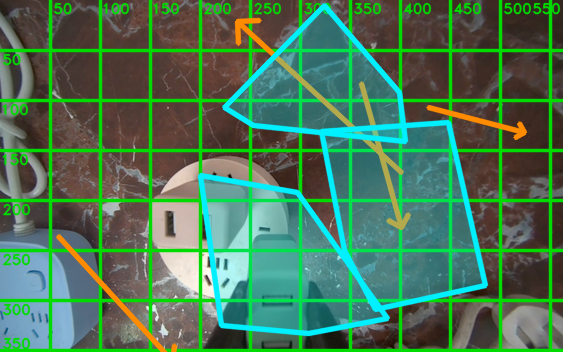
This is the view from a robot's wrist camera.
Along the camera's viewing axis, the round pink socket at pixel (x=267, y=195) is 14 centimeters out.
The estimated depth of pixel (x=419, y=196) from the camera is 16 centimeters.
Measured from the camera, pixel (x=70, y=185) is 18 centimeters away.
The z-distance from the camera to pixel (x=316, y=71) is 15 centimeters.
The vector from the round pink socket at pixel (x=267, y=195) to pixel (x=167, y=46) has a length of 14 centimeters.
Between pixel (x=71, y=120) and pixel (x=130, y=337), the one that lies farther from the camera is pixel (x=130, y=337).
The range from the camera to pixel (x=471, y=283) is 17 centimeters.
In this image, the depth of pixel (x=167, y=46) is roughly 16 centimeters.
